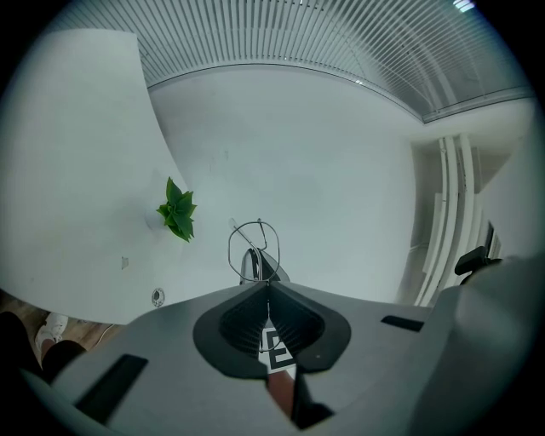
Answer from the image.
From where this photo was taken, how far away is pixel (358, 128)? It's roughly 51.4 centimetres from the lens.
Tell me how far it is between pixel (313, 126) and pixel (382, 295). 115.0 centimetres or so.
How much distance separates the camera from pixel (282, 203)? 57.8 centimetres, roughly.
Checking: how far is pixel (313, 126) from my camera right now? That's 52.1 centimetres.
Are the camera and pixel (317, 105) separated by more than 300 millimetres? yes
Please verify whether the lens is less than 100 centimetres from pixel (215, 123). yes
